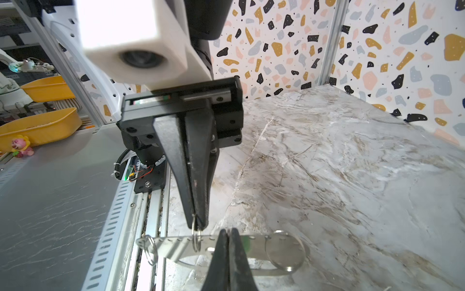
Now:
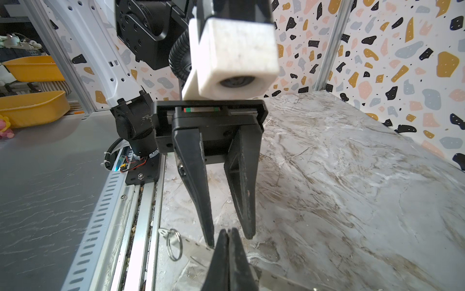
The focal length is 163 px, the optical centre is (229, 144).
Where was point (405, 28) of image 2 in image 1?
[407, 13]
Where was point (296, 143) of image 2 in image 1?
[299, 141]
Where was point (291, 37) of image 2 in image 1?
[289, 34]
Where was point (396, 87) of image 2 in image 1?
[402, 75]
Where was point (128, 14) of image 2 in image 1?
moved
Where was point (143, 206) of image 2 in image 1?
[151, 212]
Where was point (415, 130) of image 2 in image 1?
[425, 118]
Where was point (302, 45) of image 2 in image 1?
[301, 41]
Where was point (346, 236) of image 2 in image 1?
[352, 233]
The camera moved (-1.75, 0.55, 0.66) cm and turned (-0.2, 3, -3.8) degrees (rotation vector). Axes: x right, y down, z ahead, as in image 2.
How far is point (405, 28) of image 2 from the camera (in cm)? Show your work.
Same point in image 1: (407, 13)
Lens distortion: small, but non-square pixels can throw off triangulation
Depth ≈ 48.7 cm
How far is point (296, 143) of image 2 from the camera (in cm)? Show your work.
Same point in image 1: (299, 141)
Lens distortion: small
Without the rotation = (299, 141) rotated by (0.2, -3, 3.8) degrees = (289, 145)
Disparity in x = 289 - 296 = -7 px, too small to triangulate
Depth ≈ 47.7 cm
